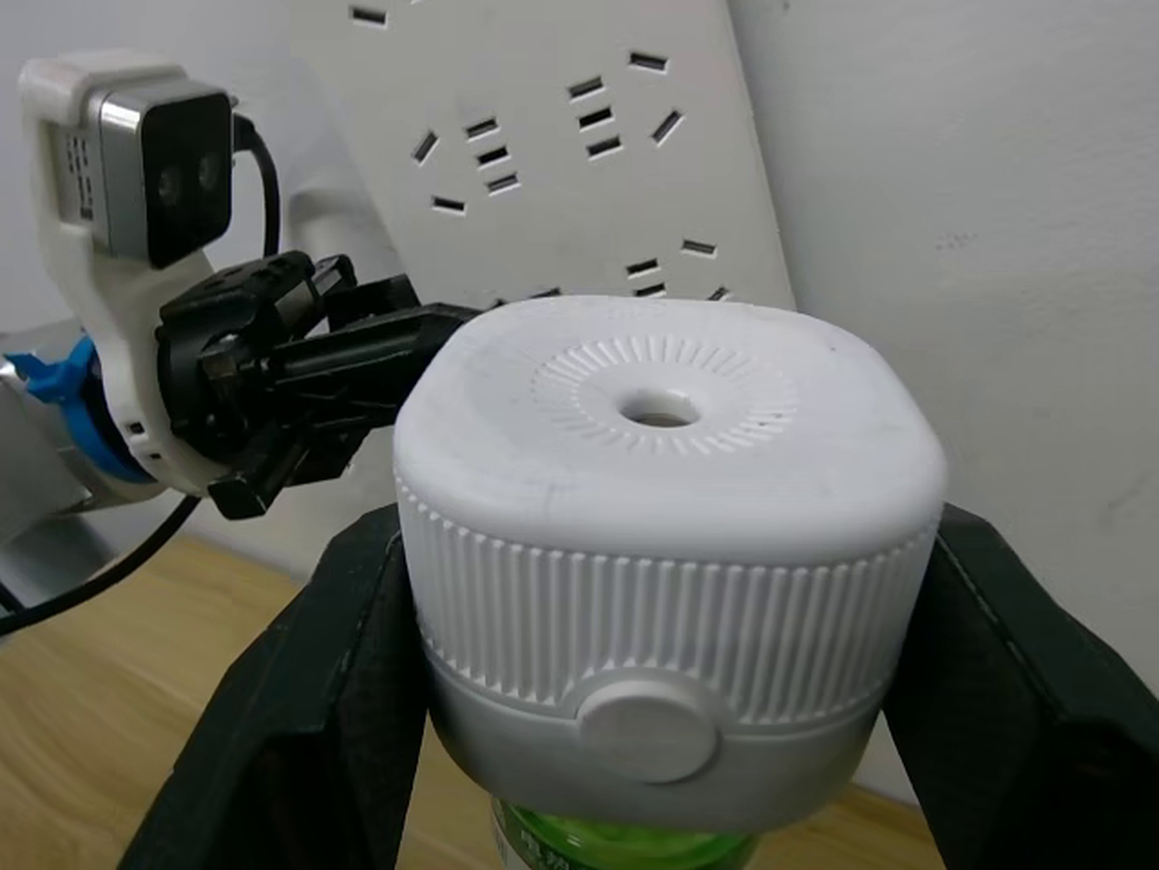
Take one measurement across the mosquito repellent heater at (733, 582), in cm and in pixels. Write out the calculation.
Real size ≈ 5.1 cm
Edge pixels: (411, 582), (920, 582)
Size in the image = 920 - 411 = 509 px
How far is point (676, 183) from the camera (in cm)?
17.9
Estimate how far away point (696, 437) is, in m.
0.07
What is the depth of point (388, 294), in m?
0.23
